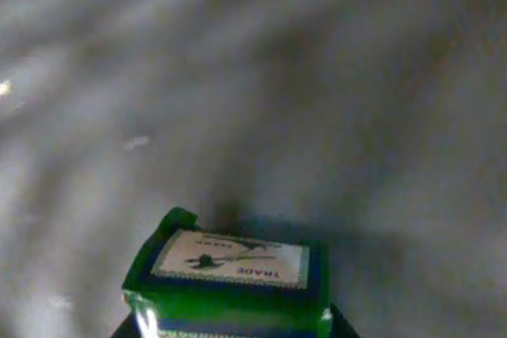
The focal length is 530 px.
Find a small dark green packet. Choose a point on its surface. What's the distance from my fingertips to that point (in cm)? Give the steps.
Where the fingertips would meet: pixel (234, 330), depth ≈ 9.5 cm
Small dark green packet: pixel (226, 294), depth ≈ 7.3 cm
Ahead = object depth - fingertip depth = 7.3 - 9.5 = -2.2 cm
Right of the fingertips ≈ -0.1 cm
Down from the fingertips ≈ -1.3 cm
Total distance = sqrt(ahead^2 + right^2 + down^2) = sqrt((-2.2)^2 + (-0.1)^2 + (-1.3)^2) = 2.6 cm
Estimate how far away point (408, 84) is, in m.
0.10
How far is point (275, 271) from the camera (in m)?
0.08
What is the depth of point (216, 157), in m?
0.10
